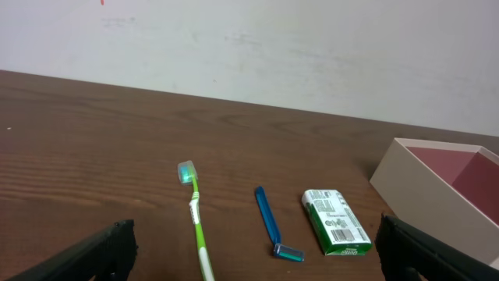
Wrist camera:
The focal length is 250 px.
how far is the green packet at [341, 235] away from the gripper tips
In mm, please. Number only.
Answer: 232
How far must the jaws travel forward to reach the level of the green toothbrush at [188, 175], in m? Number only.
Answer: 0.219
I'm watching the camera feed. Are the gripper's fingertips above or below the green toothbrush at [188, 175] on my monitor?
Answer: below
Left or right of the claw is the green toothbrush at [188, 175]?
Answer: left
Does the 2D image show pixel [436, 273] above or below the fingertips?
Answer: below
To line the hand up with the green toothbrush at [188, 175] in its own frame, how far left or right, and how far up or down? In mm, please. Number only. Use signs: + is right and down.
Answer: -86, 121
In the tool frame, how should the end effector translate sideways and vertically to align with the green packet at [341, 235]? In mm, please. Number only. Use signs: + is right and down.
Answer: 104, 151
